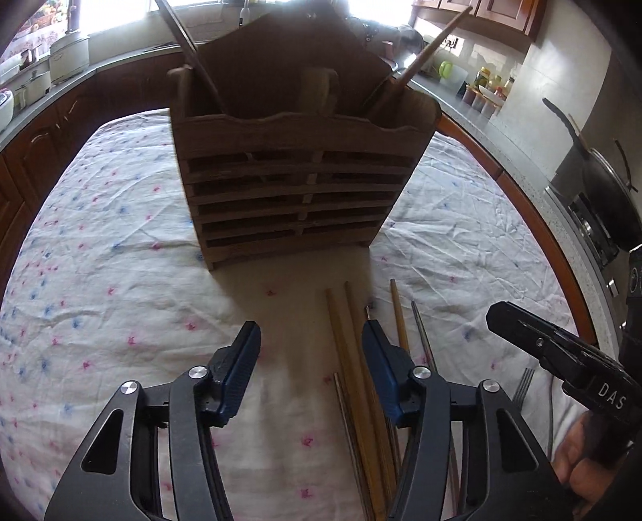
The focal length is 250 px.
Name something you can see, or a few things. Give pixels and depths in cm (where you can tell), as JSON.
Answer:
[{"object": "slatted wooden utensil holder", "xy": [297, 180], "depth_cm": 13.3}, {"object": "flowered tablecloth", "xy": [120, 241], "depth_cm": 16.9}, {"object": "black pan", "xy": [602, 192]}]

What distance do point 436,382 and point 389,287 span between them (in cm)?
13.1

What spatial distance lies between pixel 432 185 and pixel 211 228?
0.297 metres

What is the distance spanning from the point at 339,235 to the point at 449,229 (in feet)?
0.517

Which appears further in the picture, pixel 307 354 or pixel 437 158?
pixel 437 158

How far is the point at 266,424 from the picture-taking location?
122 mm

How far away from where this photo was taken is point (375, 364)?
91 mm

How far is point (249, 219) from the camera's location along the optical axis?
14.8cm

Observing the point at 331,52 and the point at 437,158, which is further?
the point at 437,158

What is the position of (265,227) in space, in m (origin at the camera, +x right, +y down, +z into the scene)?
(-0.028, -0.023, 0.156)

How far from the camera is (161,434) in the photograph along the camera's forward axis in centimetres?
10.2

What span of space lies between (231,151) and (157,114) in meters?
0.357

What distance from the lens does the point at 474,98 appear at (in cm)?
71.9

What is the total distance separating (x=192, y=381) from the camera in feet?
0.224

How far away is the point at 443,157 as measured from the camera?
1.235 feet

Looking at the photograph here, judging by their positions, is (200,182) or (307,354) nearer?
(200,182)

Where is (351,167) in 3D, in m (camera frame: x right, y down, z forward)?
(0.024, -0.055, 0.133)

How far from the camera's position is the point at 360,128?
0.112 m
